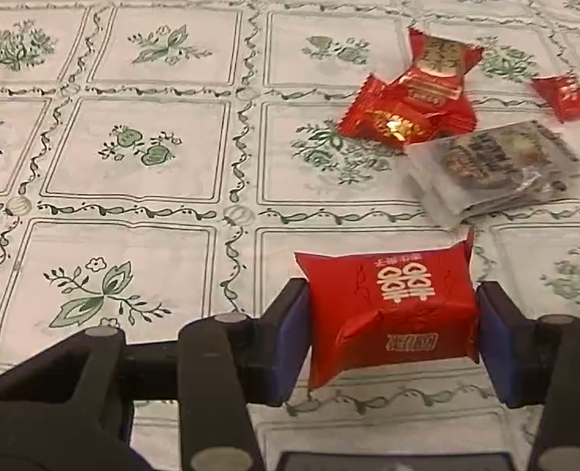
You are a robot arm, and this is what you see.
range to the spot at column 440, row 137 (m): 0.279
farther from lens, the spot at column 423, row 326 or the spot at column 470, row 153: spot at column 470, row 153
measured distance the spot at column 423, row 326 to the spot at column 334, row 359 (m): 0.023
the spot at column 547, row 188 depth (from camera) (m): 0.252
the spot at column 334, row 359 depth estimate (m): 0.142
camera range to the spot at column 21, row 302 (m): 0.217
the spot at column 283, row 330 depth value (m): 0.118
